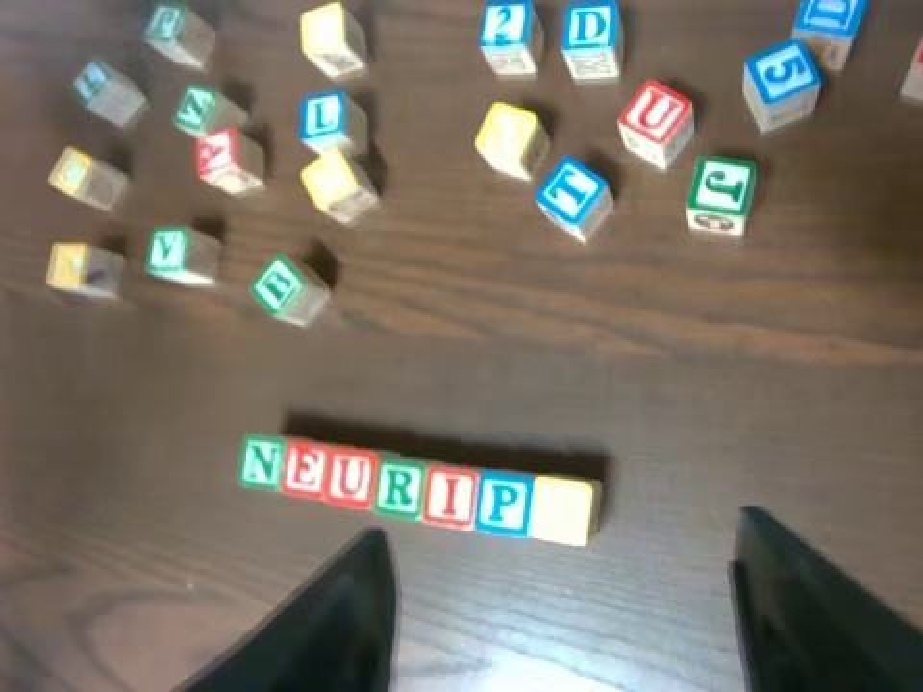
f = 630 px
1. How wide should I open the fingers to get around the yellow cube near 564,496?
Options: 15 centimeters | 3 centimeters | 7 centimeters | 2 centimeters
3 centimeters
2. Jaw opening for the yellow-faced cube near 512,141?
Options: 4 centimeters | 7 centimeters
4 centimeters
